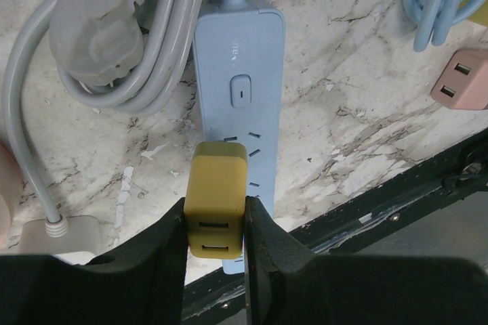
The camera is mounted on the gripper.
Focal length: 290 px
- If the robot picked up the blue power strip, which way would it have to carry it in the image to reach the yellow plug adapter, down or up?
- down
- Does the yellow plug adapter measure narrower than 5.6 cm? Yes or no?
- yes
